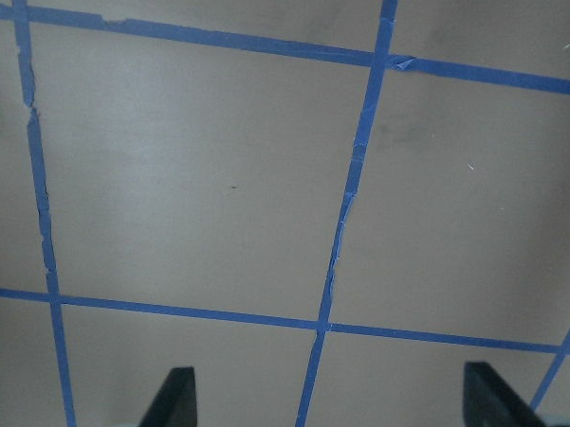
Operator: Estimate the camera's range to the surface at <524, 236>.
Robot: 0.361 meters
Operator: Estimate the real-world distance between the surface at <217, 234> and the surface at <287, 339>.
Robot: 0.126 meters
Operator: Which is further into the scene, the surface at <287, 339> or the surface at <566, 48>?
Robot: the surface at <287, 339>
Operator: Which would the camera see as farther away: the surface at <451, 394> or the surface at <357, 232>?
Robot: the surface at <451, 394>
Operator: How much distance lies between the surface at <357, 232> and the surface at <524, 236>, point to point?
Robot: 0.139 meters
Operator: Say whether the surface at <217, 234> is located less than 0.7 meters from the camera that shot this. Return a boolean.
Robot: true
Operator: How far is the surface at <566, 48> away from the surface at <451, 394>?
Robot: 0.331 meters
